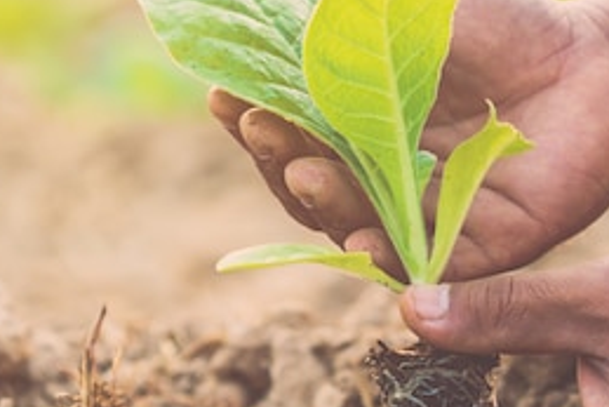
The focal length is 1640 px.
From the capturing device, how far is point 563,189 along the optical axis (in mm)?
1653

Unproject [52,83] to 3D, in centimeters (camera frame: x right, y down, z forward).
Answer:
(-71, -34, 460)

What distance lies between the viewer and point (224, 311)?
92.8 inches

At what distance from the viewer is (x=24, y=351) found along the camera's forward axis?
192cm

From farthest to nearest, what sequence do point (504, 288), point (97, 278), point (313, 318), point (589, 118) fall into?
point (97, 278)
point (313, 318)
point (589, 118)
point (504, 288)

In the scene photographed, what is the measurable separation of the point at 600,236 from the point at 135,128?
1387 mm

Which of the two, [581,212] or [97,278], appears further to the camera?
[97,278]

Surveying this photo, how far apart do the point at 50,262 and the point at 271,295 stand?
1.62 feet

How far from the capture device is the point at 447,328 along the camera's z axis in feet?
4.72

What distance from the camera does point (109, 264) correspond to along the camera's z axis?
10.7 feet

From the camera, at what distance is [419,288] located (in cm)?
147

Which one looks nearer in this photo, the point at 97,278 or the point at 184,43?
the point at 184,43

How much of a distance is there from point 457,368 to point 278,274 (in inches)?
71.7

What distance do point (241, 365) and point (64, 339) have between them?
25cm

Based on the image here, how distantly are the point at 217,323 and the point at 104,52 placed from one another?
2.88 metres

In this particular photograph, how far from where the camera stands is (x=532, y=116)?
1698 mm

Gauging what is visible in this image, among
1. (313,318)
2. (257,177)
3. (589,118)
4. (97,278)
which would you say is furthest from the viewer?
(257,177)

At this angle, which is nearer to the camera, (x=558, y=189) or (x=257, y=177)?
(x=558, y=189)

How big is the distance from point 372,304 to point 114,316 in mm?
578

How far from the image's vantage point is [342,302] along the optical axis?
10.4 feet

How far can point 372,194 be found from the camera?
153 cm

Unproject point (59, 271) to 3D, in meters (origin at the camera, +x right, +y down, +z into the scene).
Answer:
(-0.48, 0.13, 3.19)

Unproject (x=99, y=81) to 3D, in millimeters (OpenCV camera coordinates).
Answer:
(-581, -347, 4659)
